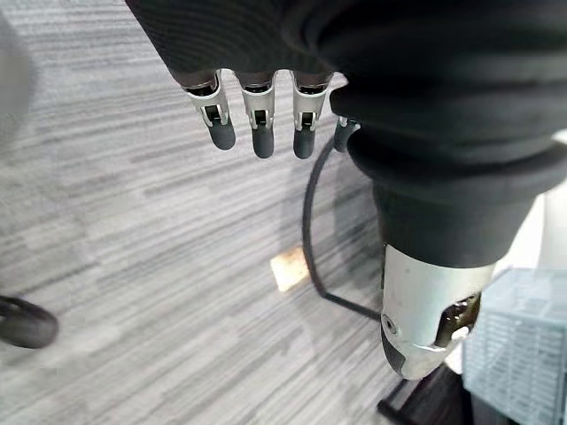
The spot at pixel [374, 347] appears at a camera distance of 1072 mm.
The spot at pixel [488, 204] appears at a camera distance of 70 mm.
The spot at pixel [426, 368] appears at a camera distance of 150 mm.
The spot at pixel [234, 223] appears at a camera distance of 658 mm.
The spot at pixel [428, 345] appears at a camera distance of 118 mm.
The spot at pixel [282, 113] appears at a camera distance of 709 mm.
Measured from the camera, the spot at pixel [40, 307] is 468 mm away.
